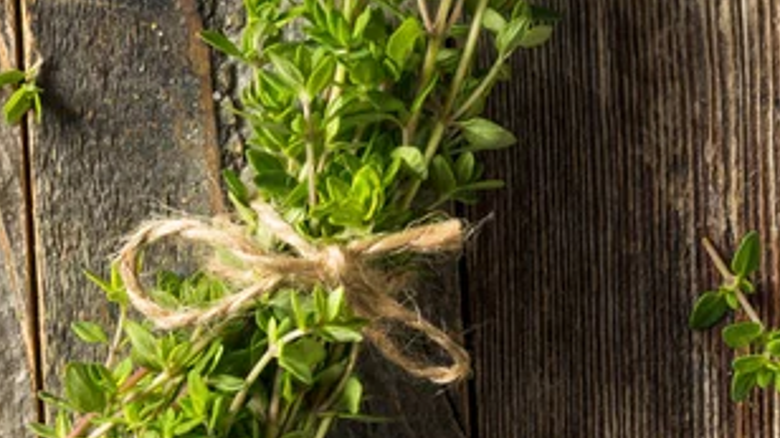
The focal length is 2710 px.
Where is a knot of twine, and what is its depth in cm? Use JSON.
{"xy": [305, 274], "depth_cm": 37.6}
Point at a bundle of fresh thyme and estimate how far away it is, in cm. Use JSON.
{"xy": [277, 375], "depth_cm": 39.0}
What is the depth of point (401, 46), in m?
0.378
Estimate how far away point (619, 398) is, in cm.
41.0
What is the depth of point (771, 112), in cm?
40.6
